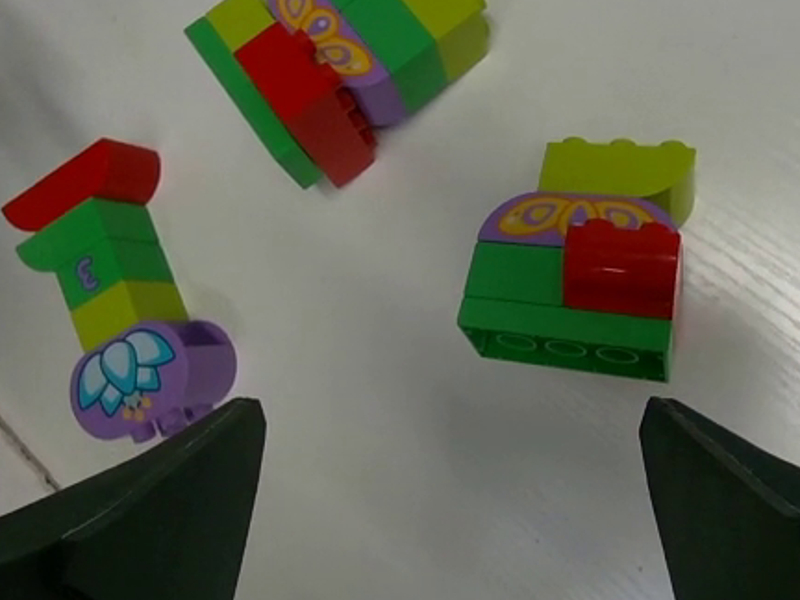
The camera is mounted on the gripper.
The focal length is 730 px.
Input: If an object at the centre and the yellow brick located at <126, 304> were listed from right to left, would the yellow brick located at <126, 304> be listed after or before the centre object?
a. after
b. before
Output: a. after
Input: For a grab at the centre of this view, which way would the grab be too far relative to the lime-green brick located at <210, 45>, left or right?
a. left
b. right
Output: b. right
